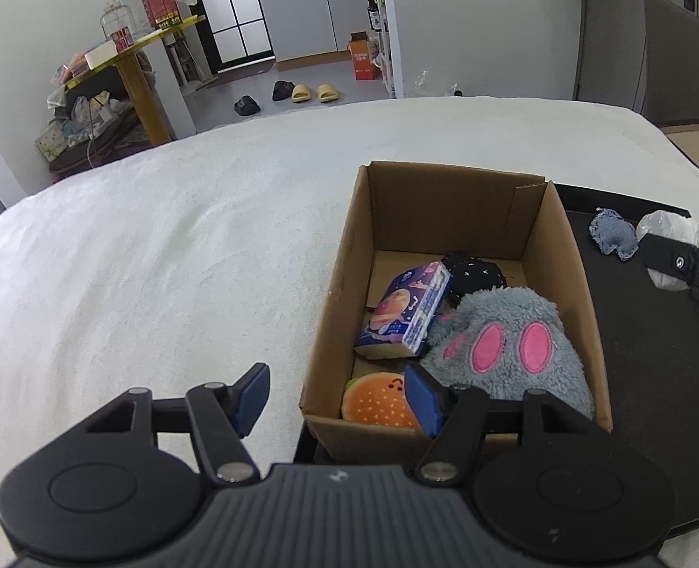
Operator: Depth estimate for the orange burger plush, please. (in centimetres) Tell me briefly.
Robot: In this image, the depth of the orange burger plush is roughly 20.3 cm.
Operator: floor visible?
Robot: yes
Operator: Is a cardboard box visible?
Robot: yes
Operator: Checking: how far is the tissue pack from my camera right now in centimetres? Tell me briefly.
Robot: The tissue pack is at a depth of 22.3 cm.
